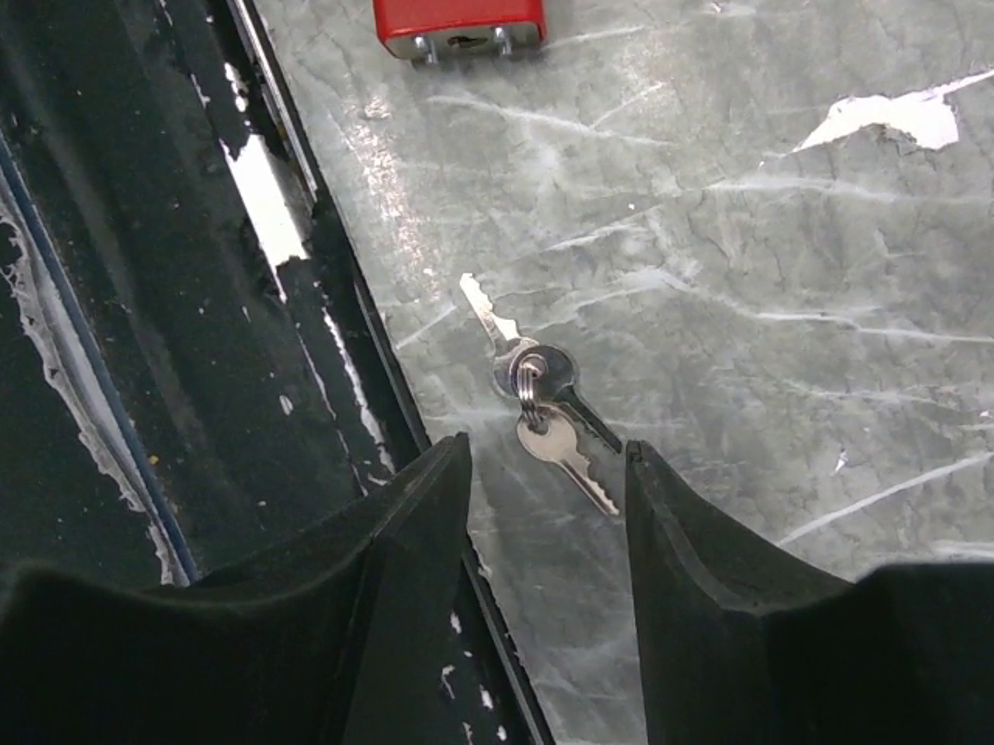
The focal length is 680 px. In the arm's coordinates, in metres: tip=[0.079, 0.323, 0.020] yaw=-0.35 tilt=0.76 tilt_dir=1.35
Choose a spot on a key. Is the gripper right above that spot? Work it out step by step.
Key: at (550, 443)
Going straight down, the gripper lands at: (551, 442)
Gap right in the picture ≈ 0.000 m
Gap up in the picture ≈ 0.000 m
Picture right, in the arm's axes = (cos(yaw), sin(yaw)) = (cos(-0.35), sin(-0.35)) = (0.939, -0.343)
Picture up, in the arm's axes = (-sin(yaw), cos(yaw)) = (0.343, 0.939)
Move = gap right × picture right + gap up × picture up = 0.000 × (0.939, -0.343) + 0.000 × (0.343, 0.939) = (0.000, 0.000) m
Goal = tip + move = (0.079, 0.323) + (0.000, 0.000) = (0.079, 0.323) m
Length of the move = √(0.000² + 0.000²) = 0.000 m
Lined up (within 0.02 m)? 0.000 < 0.02, so yes
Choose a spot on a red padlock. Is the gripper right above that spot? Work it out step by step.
Red padlock: at (496, 31)
Going straight down, the gripper lands at: (551, 442)
Gap right in the picture ≈ -0.008 m
Gap up in the picture ≈ 0.086 m
Picture right, in the arm's axes = (cos(yaw), sin(yaw)) = (cos(-0.35), sin(-0.35)) = (0.939, -0.343)
Picture up, in the arm's axes = (-sin(yaw), cos(yaw)) = (0.343, 0.939)
Move = gap right × picture right + gap up × picture up = -0.008 × (0.939, -0.343) + 0.086 × (0.343, 0.939) = (0.022, 0.083) m
Goal = tip + move = (0.079, 0.323) + (0.022, 0.083) = (0.101, 0.406) m
Length of the move = √(0.022² + 0.083²) = 0.086 m
Lined up (within 0.02 m)? 0.086 ≥ 0.02, so no
